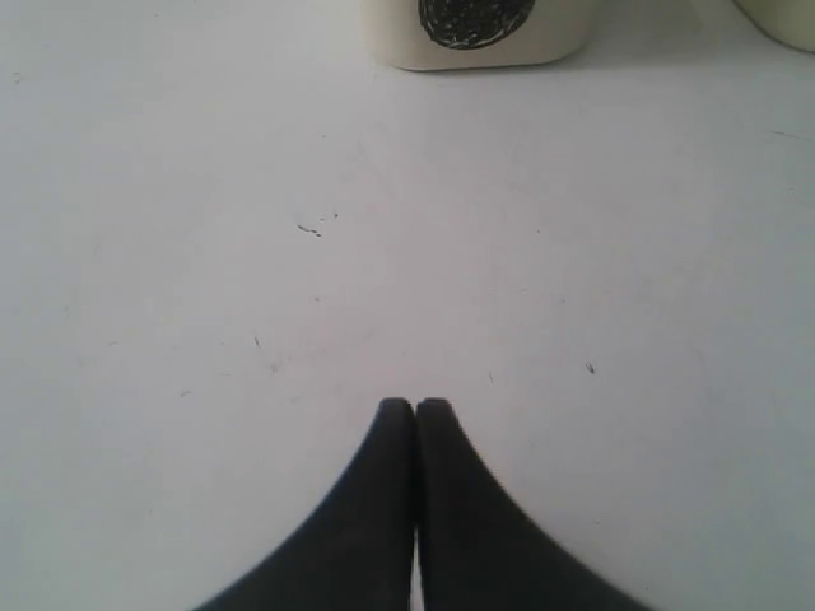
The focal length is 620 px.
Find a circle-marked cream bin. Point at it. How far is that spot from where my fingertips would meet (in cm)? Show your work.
Where the fingertips would meet: pixel (414, 444), depth ~ 12.0 cm
Circle-marked cream bin: pixel (414, 35), depth ~ 38.6 cm
Forward = object depth - fingertip depth = 38.6 - 12.0 = 26.6 cm
Right of the fingertips ~ 0.4 cm
Down from the fingertips ~ -18.0 cm
Total distance = sqrt(forward**2 + right**2 + down**2) = sqrt(26.6**2 + 0.4**2 + (-18.0)**2) = 32.1 cm
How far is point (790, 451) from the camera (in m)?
0.226
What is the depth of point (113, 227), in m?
0.321
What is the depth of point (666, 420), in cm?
23.6
